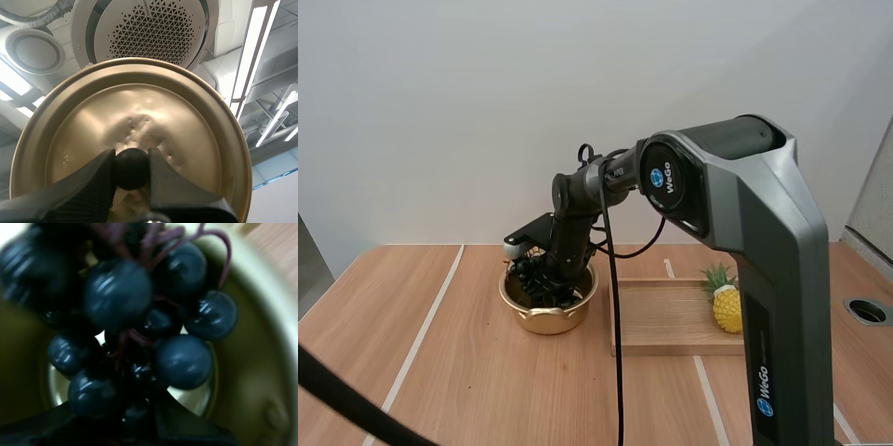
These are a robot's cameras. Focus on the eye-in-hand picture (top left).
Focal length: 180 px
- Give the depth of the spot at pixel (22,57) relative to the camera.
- 44.8 in.
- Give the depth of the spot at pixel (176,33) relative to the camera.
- 47.8 in.
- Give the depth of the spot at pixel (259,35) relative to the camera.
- 58.5 in.
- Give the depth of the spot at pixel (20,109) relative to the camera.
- 53.2 in.
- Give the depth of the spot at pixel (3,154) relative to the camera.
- 91.8 in.
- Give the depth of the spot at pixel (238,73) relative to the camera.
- 72.9 in.
